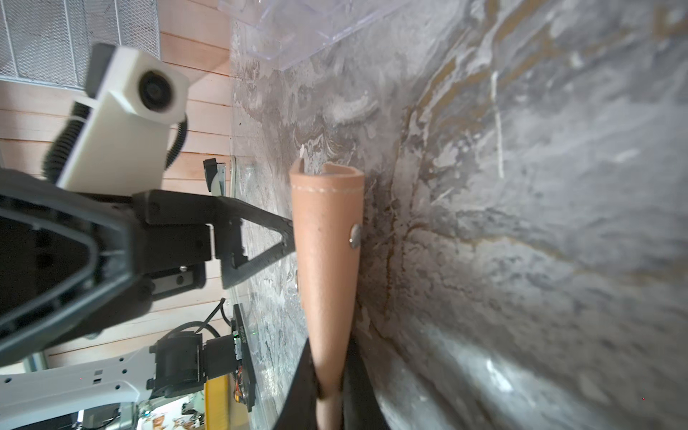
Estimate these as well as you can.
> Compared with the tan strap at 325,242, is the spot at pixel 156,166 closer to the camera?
no
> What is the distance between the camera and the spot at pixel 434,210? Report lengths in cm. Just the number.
8.1
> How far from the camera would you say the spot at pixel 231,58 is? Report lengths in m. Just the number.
0.498
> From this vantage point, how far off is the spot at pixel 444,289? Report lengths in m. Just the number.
0.078
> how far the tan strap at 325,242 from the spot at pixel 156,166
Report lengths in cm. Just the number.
14.6
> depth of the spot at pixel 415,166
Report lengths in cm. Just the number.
8.7
